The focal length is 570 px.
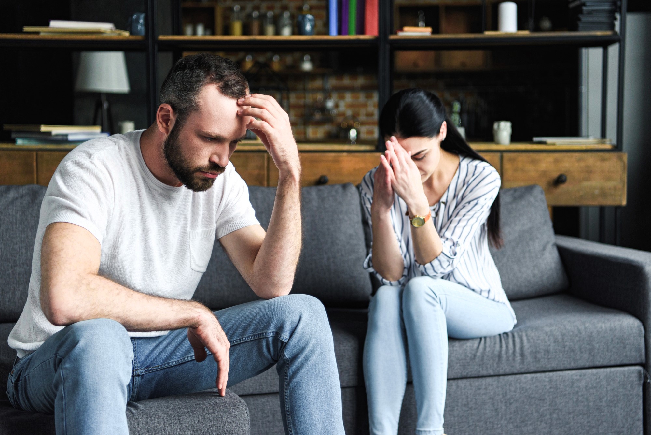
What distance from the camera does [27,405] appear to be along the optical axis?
1110mm

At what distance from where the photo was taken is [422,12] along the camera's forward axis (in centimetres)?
493

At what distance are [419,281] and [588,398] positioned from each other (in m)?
0.62

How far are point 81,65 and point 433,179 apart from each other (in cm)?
239

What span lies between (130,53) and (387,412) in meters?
3.56

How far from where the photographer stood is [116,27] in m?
4.06

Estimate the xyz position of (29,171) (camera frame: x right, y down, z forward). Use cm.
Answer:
(-127, -20, 246)

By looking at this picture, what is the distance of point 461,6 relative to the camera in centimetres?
491

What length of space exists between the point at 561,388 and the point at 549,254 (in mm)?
562

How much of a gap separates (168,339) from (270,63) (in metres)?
4.16

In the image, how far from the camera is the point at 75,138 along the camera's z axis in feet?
8.10

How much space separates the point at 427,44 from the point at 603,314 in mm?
1358

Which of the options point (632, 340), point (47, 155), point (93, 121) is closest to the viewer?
point (632, 340)

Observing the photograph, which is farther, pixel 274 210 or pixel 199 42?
pixel 199 42

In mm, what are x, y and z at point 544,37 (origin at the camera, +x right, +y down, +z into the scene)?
(941, -770, 2455)

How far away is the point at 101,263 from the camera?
3.95 feet

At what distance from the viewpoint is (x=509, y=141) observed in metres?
2.76

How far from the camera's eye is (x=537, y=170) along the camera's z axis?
2.48m

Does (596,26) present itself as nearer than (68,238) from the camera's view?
No

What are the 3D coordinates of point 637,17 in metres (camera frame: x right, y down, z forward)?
(1.96, -1.25, 3.59)

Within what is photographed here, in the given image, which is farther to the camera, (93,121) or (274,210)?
(93,121)

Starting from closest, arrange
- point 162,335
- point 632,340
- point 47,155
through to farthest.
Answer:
point 162,335 < point 632,340 < point 47,155

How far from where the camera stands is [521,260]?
6.66ft
